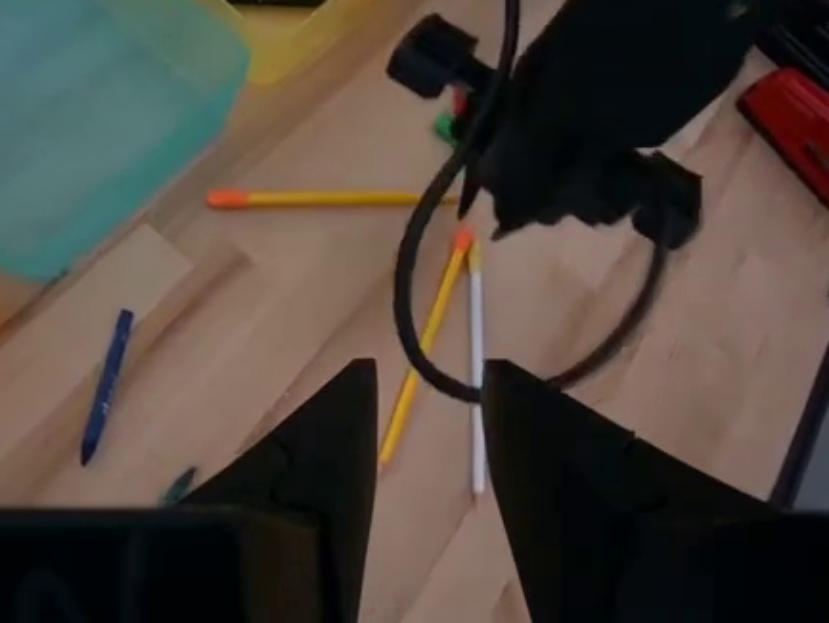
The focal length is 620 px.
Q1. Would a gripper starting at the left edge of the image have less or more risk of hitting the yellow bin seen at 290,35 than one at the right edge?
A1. More

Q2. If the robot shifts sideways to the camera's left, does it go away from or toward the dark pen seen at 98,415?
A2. Toward

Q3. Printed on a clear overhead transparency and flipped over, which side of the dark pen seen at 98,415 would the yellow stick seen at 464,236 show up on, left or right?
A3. Left

